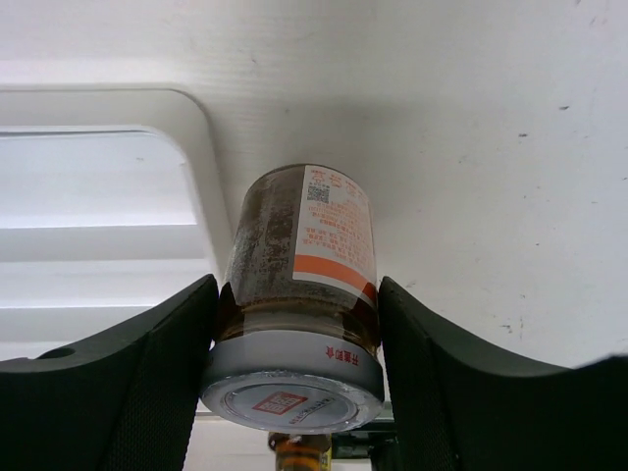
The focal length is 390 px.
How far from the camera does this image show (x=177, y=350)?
10.5cm

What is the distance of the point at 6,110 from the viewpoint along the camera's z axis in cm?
17.8

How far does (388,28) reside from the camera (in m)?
0.171

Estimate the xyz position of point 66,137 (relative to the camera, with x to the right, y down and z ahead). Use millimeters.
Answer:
(-131, -55, 200)

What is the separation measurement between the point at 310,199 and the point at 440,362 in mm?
83

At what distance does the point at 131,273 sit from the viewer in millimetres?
269

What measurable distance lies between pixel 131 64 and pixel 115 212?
9.1 cm

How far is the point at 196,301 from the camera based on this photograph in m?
0.122

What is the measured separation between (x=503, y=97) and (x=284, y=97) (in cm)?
11.0

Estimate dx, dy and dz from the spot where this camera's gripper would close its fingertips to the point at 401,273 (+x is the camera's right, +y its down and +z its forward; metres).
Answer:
(0.069, 0.006, 0.126)

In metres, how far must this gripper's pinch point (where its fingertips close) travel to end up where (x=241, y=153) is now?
0.097

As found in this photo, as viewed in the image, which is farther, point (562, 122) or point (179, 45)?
point (562, 122)

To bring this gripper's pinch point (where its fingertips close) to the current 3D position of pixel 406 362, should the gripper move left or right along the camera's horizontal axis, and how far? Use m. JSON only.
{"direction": "right", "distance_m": 0.031}

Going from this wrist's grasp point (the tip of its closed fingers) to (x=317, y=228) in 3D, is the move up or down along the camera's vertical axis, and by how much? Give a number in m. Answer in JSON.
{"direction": "up", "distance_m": 0.021}

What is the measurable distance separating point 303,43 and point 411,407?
0.157 m

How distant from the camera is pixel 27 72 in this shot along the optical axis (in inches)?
7.25

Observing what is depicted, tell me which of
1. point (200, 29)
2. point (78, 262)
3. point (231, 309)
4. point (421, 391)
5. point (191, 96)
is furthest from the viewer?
point (78, 262)

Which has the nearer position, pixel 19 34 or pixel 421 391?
pixel 421 391

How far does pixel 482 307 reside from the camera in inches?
11.80

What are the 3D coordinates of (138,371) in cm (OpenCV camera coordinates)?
(-3.8, 2.8, 8.2)

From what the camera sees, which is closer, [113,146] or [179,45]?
[179,45]

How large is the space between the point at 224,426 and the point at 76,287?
245 millimetres

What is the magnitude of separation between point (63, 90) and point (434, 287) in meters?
0.260

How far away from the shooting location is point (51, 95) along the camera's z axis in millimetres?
188

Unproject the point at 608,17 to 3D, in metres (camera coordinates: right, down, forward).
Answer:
(0.129, -0.098, 0.167)

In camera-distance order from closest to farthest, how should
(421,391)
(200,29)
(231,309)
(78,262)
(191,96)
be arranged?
(421,391) < (231,309) < (200,29) < (191,96) < (78,262)

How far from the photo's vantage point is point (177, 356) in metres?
0.105
